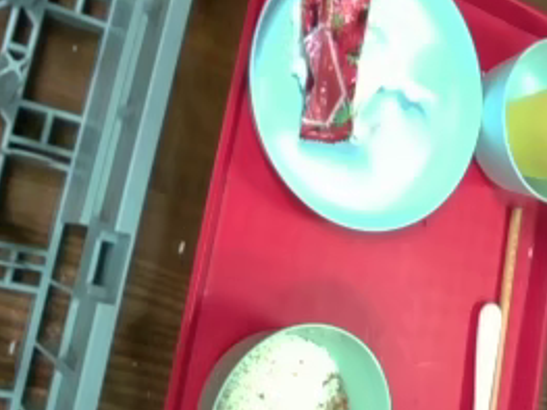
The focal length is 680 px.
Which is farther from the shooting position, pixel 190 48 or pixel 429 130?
pixel 429 130

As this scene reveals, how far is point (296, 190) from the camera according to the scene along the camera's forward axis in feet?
1.36

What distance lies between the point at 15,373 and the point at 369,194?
9.49 inches

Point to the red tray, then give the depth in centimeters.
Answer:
(238, 290), 41.3 centimeters

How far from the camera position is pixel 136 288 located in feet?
1.26

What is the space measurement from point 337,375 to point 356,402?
23mm

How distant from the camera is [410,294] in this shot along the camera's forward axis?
477 millimetres

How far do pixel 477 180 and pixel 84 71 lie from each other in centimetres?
29.6

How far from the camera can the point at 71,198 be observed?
14.05 inches

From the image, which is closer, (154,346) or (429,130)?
(154,346)

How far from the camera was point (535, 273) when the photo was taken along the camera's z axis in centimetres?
53.0

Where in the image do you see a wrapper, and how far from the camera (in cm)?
(335, 30), 41.1 cm

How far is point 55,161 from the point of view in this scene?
35.7 centimetres

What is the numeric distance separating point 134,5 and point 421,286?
0.28 meters

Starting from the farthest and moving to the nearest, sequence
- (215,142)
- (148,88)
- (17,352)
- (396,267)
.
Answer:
(396,267), (215,142), (17,352), (148,88)

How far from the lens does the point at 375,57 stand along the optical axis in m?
0.46

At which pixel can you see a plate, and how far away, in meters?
(417, 152), 0.473 meters

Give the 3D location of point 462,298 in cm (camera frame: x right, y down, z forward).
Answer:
(14.0, 6.9, 50.0)

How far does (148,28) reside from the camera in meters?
0.31

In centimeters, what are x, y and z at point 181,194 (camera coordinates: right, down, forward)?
(-5.3, -0.6, 39.7)
